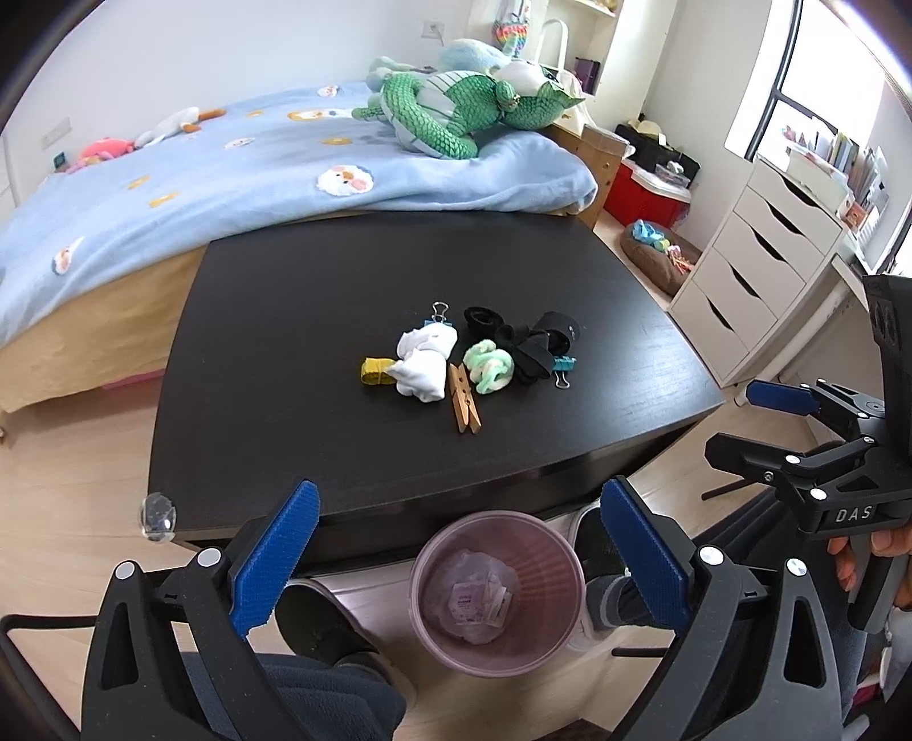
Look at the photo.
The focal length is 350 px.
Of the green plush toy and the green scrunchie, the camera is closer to the green scrunchie.
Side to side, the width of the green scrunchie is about 38 millimetres.
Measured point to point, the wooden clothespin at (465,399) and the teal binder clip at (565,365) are 106 millimetres apart.
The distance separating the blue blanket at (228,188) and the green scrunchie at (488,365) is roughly 473 millimetres.
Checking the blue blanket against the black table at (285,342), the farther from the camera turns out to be the blue blanket.
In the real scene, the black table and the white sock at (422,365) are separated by 137 millimetres, point to point.
